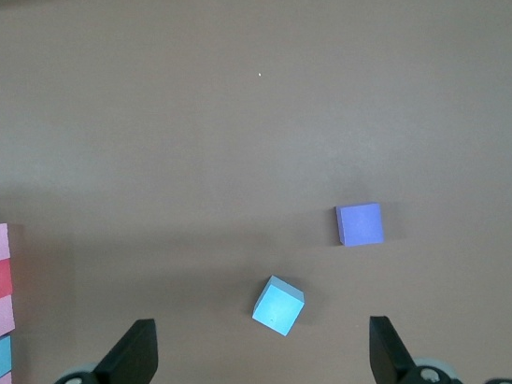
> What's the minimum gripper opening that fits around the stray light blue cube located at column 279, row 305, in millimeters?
About 64 millimeters, judging by the image.
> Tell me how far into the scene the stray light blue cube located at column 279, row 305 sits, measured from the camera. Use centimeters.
55.0 centimeters from the camera.
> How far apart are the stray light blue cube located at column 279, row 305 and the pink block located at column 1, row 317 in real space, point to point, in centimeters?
Straight line: 46.0 centimeters.
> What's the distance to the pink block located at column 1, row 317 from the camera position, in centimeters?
About 58.8 centimeters.
